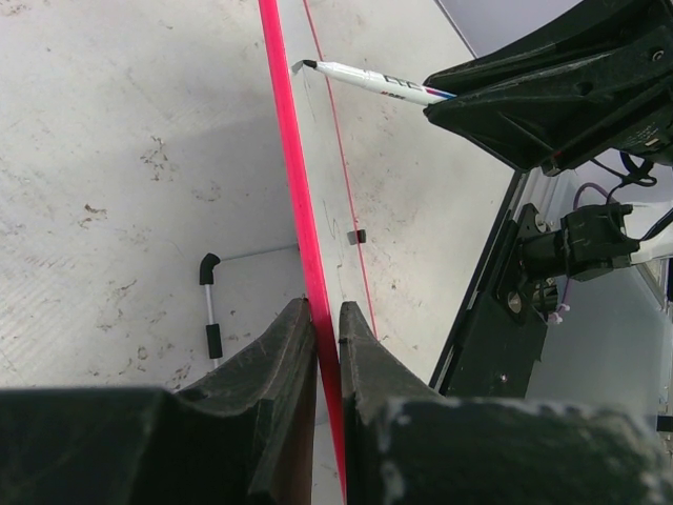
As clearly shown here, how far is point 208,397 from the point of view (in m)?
0.072

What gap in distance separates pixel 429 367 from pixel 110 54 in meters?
0.422

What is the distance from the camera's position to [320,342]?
4.88 inches

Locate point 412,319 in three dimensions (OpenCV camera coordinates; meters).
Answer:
(0.084, 0.074, 0.499)

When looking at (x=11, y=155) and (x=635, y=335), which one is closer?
(x=11, y=155)

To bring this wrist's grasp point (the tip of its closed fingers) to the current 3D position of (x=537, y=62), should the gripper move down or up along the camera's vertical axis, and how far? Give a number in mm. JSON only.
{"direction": "up", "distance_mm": 127}

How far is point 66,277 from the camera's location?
1.013ft

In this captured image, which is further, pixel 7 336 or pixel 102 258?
pixel 102 258

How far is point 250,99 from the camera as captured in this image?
435 millimetres

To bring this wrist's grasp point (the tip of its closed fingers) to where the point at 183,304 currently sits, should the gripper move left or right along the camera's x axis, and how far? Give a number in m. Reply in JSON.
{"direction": "left", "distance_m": 0.115}

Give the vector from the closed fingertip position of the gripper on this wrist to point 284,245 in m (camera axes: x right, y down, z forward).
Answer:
(-0.044, -0.025, 0.271)

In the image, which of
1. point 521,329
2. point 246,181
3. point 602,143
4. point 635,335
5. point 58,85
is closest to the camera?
point 602,143

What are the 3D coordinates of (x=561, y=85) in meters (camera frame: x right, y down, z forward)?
(0.121, -0.089, 0.242)

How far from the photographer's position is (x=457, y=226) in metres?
0.587

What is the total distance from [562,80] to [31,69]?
0.351 meters

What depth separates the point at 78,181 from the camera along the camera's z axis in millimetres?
327

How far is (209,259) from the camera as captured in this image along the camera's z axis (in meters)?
0.372

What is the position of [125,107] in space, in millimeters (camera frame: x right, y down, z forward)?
(-166, -114, 360)

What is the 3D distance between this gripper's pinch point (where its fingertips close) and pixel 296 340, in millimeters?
45

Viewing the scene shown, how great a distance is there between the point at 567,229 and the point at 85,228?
537mm

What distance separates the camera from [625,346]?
811mm

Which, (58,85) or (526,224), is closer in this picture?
(58,85)

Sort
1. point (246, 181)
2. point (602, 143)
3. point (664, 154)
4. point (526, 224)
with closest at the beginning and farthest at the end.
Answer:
point (602, 143) < point (664, 154) < point (246, 181) < point (526, 224)

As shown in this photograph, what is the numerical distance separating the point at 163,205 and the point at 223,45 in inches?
6.90

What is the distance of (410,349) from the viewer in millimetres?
487

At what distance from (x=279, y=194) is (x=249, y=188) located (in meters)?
0.031

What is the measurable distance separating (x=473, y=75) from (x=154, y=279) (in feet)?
0.858
